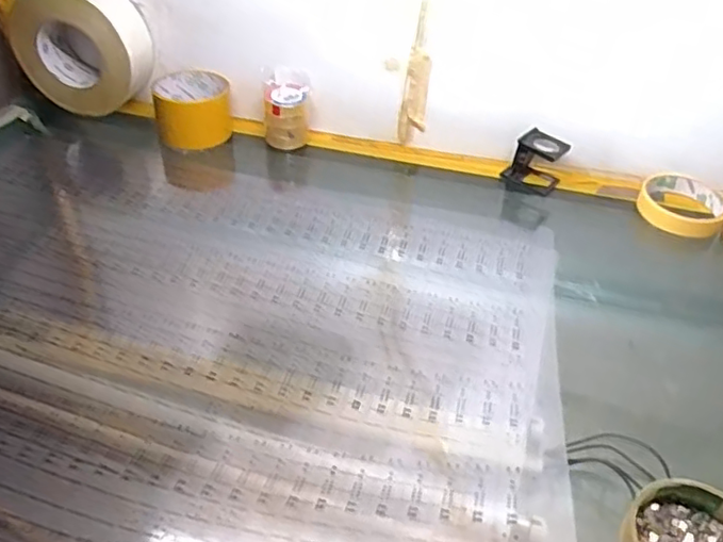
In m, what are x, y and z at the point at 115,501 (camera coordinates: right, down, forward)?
(-0.152, 0.142, 0.397)

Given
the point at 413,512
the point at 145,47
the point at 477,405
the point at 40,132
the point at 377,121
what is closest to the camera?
the point at 413,512

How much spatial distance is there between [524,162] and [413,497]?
1.432 ft

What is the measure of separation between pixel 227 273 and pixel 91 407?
0.169 meters

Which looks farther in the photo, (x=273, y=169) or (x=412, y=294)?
(x=273, y=169)

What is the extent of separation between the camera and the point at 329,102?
0.957 meters

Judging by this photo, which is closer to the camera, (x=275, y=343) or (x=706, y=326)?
(x=275, y=343)

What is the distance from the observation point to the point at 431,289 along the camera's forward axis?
568mm

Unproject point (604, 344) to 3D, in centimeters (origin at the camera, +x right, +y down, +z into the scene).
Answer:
(28.5, 8.6, 76.5)

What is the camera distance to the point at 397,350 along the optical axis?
50.4cm

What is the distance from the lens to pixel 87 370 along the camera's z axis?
47.1cm

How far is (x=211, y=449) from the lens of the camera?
425 millimetres

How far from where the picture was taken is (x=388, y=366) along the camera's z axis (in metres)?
0.491

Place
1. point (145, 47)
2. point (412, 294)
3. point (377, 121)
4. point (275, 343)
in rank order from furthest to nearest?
1. point (377, 121)
2. point (145, 47)
3. point (412, 294)
4. point (275, 343)

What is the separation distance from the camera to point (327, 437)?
43.5 centimetres

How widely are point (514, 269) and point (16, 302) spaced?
44.3cm

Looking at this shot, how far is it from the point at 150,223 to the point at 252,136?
0.732 ft

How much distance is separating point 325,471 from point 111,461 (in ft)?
0.461

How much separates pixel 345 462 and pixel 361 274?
202mm

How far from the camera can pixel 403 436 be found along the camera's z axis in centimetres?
43.1

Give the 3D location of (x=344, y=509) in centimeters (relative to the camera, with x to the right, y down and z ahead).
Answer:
(-1.0, 13.8, 37.5)

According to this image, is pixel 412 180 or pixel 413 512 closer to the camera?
pixel 413 512

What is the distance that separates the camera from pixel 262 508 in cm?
38.5
